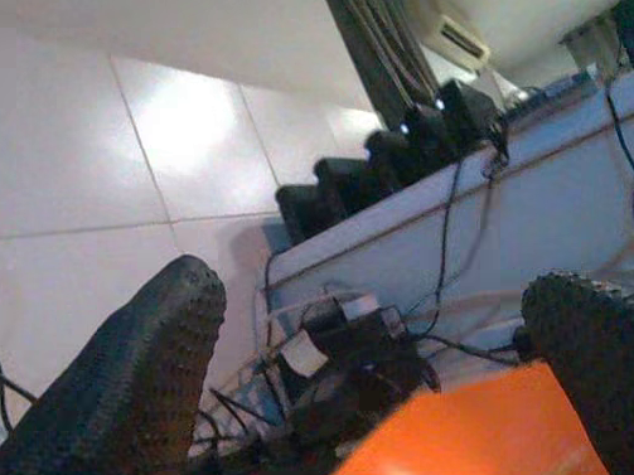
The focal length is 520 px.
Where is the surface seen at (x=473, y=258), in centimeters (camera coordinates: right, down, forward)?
(18.8, 2.6, 60.5)

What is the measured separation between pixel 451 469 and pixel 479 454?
0.018 meters

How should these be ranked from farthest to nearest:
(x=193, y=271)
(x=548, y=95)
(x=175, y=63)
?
1. (x=175, y=63)
2. (x=548, y=95)
3. (x=193, y=271)

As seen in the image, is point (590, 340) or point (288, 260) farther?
point (288, 260)

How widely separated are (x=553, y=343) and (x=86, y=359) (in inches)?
3.14

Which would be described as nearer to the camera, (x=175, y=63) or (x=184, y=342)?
(x=184, y=342)

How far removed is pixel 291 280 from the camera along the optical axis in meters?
0.769

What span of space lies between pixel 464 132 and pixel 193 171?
40.2 centimetres

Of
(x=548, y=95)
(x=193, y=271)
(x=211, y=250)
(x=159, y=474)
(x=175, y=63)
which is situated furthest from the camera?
(x=175, y=63)

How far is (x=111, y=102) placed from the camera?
0.732m

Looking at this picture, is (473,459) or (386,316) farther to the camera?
(386,316)

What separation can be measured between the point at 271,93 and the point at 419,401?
0.850 m

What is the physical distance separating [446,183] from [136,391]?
0.571 meters

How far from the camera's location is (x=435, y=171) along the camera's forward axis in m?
0.687

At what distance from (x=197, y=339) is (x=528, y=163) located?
544mm

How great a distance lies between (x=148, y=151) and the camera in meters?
0.738

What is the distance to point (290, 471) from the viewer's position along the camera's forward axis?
413 millimetres

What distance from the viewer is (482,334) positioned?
1.968 ft

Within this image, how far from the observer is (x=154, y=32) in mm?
865

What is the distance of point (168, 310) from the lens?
0.261ft

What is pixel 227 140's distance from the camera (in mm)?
873

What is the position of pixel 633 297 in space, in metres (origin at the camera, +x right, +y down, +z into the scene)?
(0.047, 0.009, 0.073)

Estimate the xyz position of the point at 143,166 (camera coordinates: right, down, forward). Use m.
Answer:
(-0.240, -0.097, 0.718)
